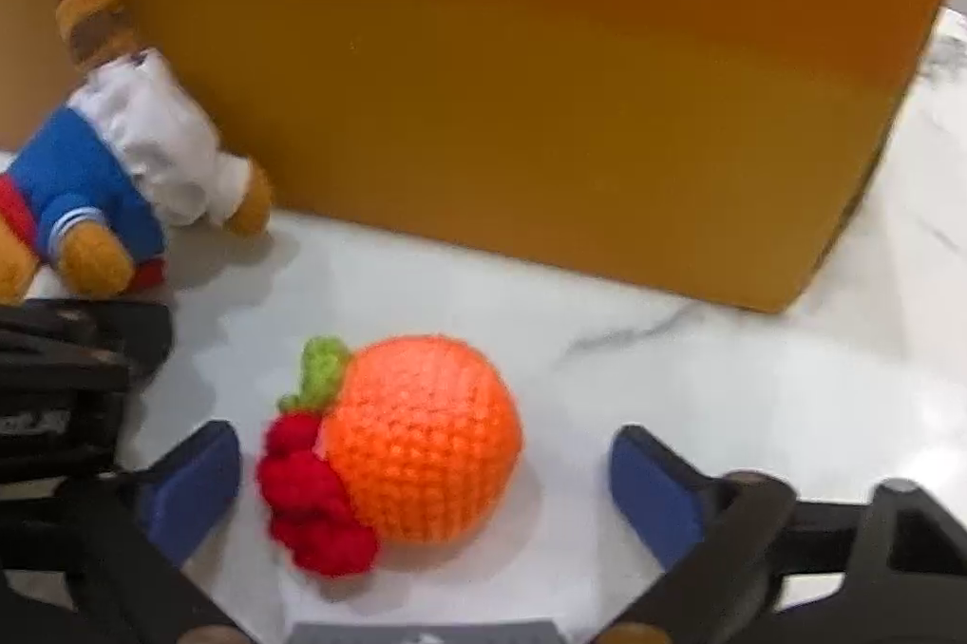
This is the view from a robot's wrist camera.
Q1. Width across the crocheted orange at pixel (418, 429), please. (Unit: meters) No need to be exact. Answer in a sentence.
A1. The crocheted orange at pixel (418, 429) is roughly 0.03 meters across.

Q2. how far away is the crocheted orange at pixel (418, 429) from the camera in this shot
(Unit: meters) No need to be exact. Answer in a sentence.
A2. The depth of the crocheted orange at pixel (418, 429) is 0.11 meters.

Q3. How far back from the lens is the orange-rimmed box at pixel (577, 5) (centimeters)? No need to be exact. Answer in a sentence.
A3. The orange-rimmed box at pixel (577, 5) appears at a camera distance of 14 centimeters.

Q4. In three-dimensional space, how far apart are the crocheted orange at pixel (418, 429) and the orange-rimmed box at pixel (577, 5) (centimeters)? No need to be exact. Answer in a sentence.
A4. The 3D distance between the crocheted orange at pixel (418, 429) and the orange-rimmed box at pixel (577, 5) comes to 9 centimeters.

